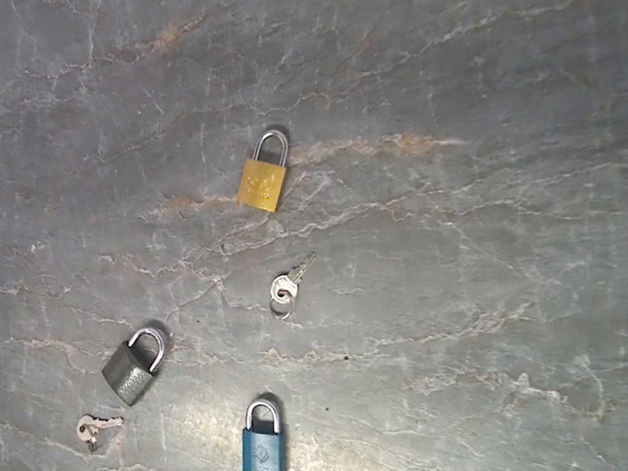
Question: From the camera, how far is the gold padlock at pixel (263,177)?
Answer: 299 mm or so.

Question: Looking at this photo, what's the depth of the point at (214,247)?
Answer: About 316 mm.

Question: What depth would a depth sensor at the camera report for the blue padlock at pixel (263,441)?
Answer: Roughly 294 mm.

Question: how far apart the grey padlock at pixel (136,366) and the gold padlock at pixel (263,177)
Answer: Around 141 mm, point to point.

